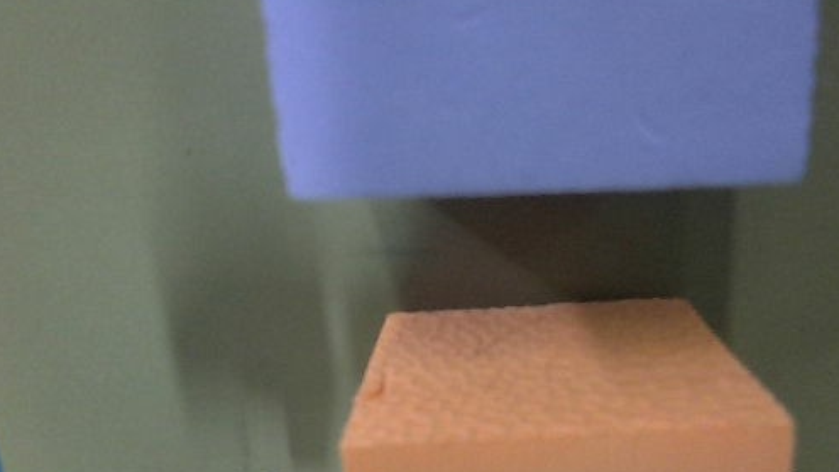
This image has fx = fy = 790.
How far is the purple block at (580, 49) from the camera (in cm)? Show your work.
True size ≈ 6.0 cm
Opposite edges: (268, 49), (816, 49)
Apparent size = 816 − 268 = 548 px
Distance = focal length × true size / apparent size = 790 × 6.0 / 548 = 8.6 cm
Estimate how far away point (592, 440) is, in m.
0.104
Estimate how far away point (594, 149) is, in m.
0.090
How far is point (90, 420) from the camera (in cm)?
16.8
